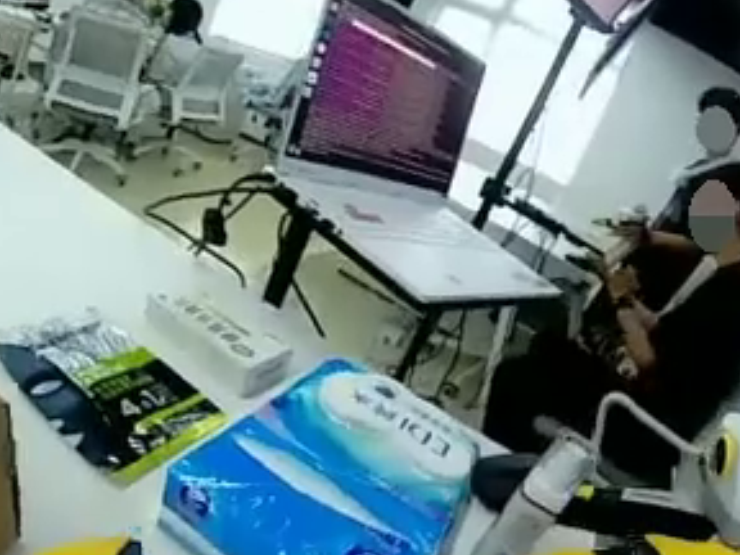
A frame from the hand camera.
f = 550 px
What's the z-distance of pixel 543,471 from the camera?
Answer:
Around 0.29 meters.
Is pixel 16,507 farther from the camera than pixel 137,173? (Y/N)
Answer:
N.
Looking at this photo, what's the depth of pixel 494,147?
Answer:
Around 4.37 meters.
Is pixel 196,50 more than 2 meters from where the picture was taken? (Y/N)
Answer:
Y.
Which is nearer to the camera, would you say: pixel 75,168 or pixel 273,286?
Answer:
Pixel 273,286.
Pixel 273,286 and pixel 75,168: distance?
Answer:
Around 2.52 meters.
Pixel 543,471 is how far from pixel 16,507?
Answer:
Around 0.28 meters.
